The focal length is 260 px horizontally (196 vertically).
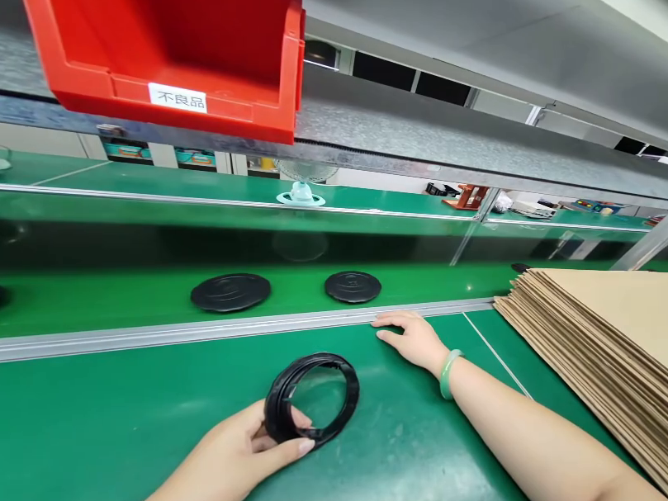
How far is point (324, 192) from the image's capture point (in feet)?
9.48

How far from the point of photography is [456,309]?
0.55 metres

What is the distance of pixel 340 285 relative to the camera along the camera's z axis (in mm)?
557

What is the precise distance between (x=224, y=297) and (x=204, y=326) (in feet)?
0.23

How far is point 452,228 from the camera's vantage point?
4.493 ft

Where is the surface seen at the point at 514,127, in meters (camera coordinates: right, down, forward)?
(0.401, -0.373, 0.486)

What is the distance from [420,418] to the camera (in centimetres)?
33.1

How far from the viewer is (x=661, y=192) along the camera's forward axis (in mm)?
455

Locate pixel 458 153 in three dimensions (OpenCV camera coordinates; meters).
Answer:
(0.198, -0.209, 0.372)

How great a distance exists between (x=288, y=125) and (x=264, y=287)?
0.40m

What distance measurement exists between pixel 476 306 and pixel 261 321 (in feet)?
1.48

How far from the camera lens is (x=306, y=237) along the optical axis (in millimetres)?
1125

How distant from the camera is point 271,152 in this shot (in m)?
0.29

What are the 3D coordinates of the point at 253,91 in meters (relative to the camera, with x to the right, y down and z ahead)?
(-0.096, -0.258, 0.343)

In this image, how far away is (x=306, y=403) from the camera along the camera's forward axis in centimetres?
36.5
